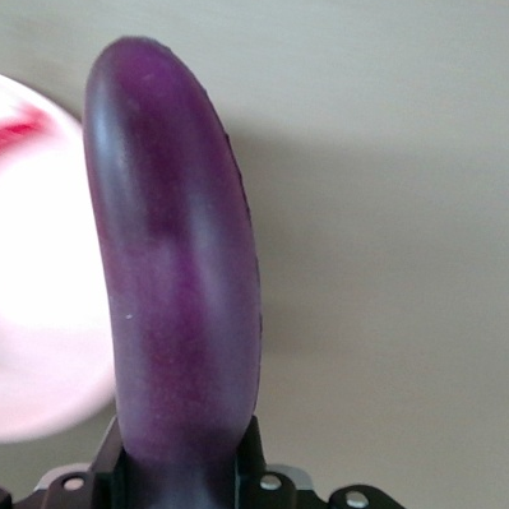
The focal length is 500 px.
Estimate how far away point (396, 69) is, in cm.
23.1
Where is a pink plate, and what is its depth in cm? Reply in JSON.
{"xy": [27, 373], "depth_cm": 28.6}
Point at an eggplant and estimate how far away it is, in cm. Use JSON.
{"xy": [172, 213], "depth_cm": 9.8}
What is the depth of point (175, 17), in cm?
22.7
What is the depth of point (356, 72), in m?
0.23
